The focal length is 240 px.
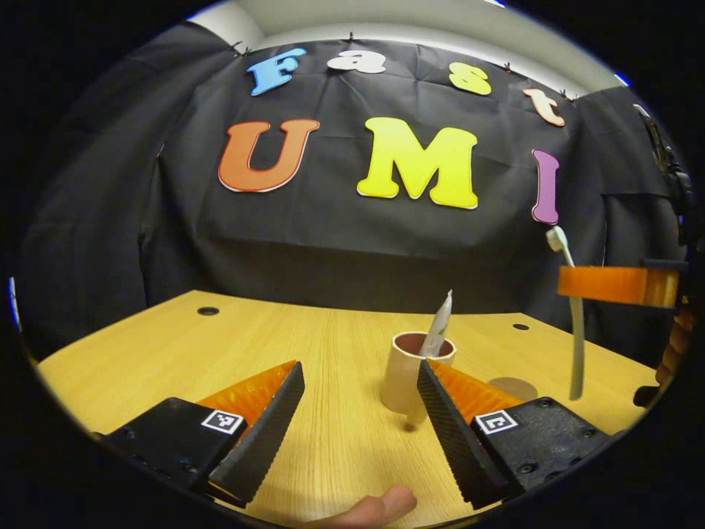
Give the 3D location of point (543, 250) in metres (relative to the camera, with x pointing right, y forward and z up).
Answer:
(0.621, 0.582, 0.057)

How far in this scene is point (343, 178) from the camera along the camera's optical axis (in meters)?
0.532

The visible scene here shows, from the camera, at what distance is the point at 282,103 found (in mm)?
510

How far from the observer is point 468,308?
1.970 feet

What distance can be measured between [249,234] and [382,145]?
16.22 inches

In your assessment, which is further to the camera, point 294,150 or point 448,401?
point 294,150

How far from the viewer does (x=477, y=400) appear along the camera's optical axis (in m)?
0.081

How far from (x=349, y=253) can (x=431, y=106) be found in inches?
21.96

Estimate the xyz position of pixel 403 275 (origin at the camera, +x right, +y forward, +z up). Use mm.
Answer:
(125, 564, -32)

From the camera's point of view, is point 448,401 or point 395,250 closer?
point 448,401

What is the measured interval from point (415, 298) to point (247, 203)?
1.635ft

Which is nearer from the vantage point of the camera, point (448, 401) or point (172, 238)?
point (448, 401)

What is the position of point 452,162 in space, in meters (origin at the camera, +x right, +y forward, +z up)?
(0.265, 0.536, 0.313)

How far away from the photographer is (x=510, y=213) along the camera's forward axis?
54.9 cm

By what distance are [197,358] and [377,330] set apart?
0.336 meters

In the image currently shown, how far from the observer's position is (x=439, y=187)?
1.772ft

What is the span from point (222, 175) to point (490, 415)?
67.3 cm

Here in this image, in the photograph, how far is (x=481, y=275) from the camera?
59.0 cm

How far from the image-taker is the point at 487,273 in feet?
1.936

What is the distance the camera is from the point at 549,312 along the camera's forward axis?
589 mm

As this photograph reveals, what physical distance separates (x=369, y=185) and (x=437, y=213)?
0.607 ft
